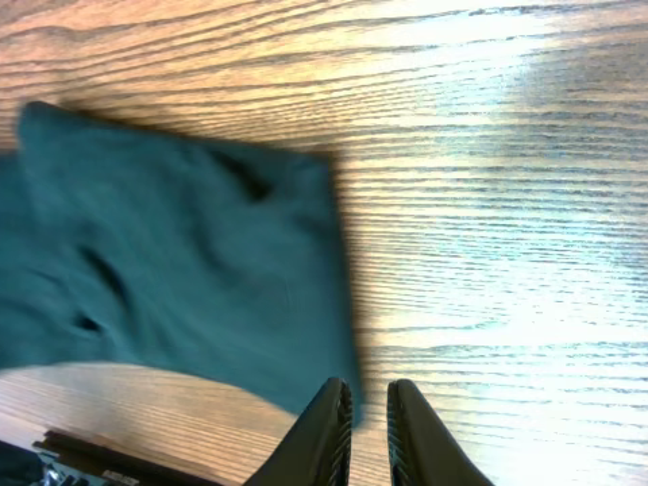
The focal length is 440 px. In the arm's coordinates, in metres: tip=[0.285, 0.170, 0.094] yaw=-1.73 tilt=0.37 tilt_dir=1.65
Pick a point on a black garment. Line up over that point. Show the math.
Black garment: at (142, 249)
Going straight down, the gripper lands at: (457, 210)
Offset right in the picture: about -0.179 m
Offset up in the picture: about -0.053 m
Picture right, in the arm's axes = (cos(yaw), sin(yaw)) = (cos(-1.73), sin(-1.73)) = (-0.159, -0.987)
Picture up, in the arm's axes = (-sin(yaw), cos(yaw)) = (0.987, -0.159)
Move = offset right * picture right + offset up * picture up = -0.179 * (-0.159, -0.987) + (-0.053) * (0.987, -0.159) = (-0.024, 0.185) m
Target = tip + move = (0.285, 0.170) + (-0.024, 0.185) = (0.261, 0.355) m
Distance to move = sqrt((-0.024)^2 + 0.185^2) = 0.187 m
Lined up to begin with (within 0.02 m)? 0.187 >= 0.02, so no
